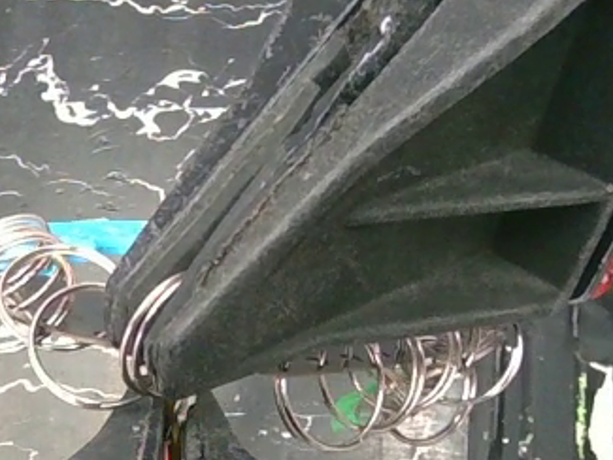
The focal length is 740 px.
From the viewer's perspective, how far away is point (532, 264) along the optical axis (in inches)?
5.59

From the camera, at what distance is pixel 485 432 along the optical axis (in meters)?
0.44

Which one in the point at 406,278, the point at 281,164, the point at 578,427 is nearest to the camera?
the point at 281,164

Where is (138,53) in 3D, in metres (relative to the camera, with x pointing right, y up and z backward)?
(-0.114, 0.119, -0.503)

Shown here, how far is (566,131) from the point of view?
0.434ft

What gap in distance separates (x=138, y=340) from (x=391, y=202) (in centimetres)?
4.2

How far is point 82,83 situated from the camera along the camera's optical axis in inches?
19.42

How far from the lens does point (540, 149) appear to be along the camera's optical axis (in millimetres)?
136

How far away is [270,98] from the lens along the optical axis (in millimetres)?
111

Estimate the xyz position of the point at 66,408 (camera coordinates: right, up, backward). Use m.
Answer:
(-0.143, -0.107, -0.422)

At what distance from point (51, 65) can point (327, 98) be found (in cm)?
43.7

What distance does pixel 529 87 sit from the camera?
4.95 inches

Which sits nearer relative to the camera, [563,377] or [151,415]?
[151,415]

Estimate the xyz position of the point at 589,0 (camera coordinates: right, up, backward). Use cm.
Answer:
(4.2, 3.4, -12.4)

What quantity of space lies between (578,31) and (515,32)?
3.0 cm

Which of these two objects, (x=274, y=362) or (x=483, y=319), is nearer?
(x=274, y=362)

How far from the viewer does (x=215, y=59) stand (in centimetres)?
50.6

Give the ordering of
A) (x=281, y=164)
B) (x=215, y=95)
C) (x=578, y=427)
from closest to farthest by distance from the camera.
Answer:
1. (x=281, y=164)
2. (x=578, y=427)
3. (x=215, y=95)

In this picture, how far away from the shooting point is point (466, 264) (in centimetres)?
13.9

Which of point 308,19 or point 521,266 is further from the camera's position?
point 521,266

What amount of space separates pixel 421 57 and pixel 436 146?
0.053ft

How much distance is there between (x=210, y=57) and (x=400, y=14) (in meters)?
0.41
